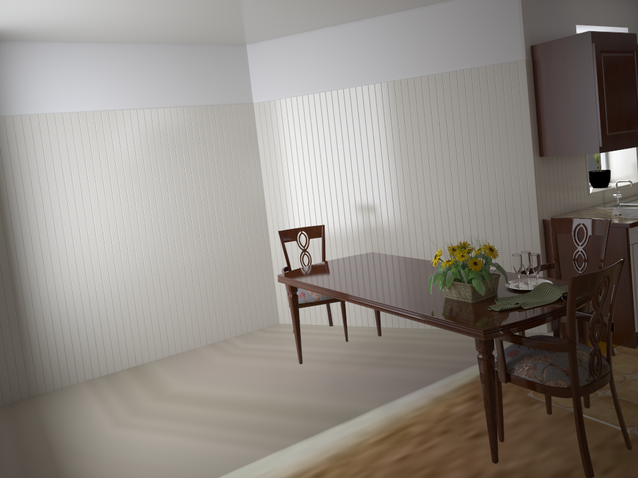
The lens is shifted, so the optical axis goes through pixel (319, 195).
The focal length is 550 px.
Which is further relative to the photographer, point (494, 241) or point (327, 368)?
point (494, 241)

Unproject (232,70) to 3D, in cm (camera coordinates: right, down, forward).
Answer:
(-73, -106, 465)

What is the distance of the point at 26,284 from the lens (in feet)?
12.5

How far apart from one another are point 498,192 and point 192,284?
248 cm

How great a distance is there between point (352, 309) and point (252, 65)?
2241 mm

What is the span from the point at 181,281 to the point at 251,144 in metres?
1.28

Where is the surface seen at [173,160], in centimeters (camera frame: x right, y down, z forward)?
(-115, -27, 437)

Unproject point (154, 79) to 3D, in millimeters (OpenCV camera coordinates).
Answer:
(-1280, -898, 4294)

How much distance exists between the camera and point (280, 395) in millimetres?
3413

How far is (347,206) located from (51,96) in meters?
2.35

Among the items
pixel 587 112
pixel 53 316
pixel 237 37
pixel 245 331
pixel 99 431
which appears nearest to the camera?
pixel 99 431

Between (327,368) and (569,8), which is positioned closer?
(327,368)

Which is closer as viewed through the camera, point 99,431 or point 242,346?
point 99,431

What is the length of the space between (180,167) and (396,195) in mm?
1731

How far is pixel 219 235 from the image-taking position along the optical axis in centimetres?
458

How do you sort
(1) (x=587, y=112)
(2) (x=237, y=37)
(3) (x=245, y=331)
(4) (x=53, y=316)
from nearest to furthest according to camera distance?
(1) (x=587, y=112)
(4) (x=53, y=316)
(2) (x=237, y=37)
(3) (x=245, y=331)

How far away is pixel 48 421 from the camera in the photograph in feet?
11.2

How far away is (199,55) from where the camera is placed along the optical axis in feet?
14.7

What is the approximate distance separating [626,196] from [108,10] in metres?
4.13

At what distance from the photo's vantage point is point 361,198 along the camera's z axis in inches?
174

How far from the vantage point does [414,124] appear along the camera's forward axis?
13.7 feet

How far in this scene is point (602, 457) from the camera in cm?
242

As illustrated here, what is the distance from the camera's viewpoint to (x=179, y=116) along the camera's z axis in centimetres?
439
